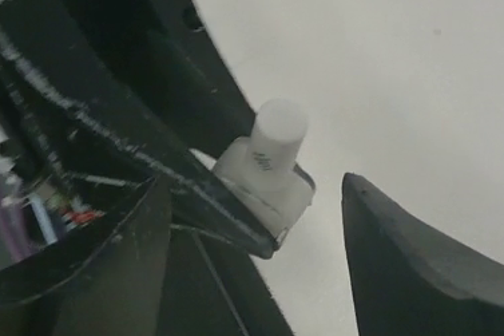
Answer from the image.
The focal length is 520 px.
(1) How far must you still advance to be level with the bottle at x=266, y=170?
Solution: approximately 1.6 centimeters
